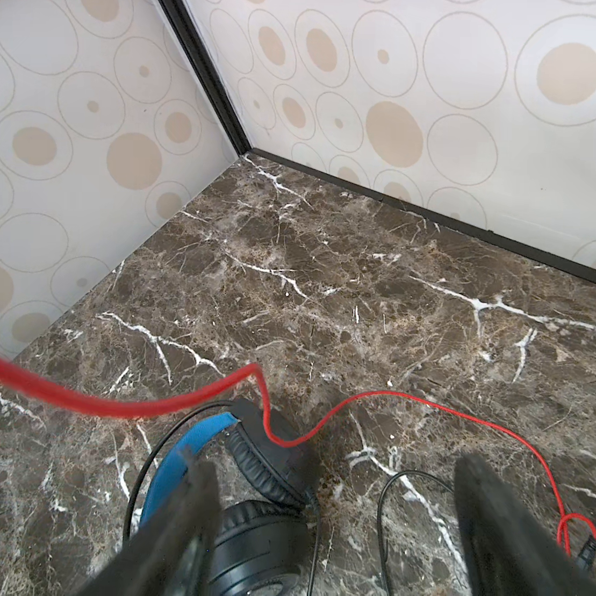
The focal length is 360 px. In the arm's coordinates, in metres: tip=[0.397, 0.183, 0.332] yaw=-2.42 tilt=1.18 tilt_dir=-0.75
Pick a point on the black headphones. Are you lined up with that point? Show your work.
Black headphones: pixel (262, 543)
Going straight down, the gripper lands at: (416, 561)
Offset right in the image: about -0.117 m
Offset up in the image: about 0.008 m
Image right, in the arm's axes = (cos(yaw), sin(yaw)) = (cos(-2.42), sin(-2.42)) = (-0.751, -0.661)
Image up, in the arm's axes = (-sin(yaw), cos(yaw)) = (0.661, -0.751)
Move = offset right * image right + offset up * image up = -0.117 * (-0.751, -0.661) + 0.008 * (0.661, -0.751) = (0.093, 0.071) m
Target = tip + move = (0.397, 0.183) + (0.093, 0.071) = (0.490, 0.254) m
Distance to move = sqrt(0.093^2 + 0.071^2) = 0.117 m
Lined up (within 0.02 m)? 0.117 >= 0.02, so no
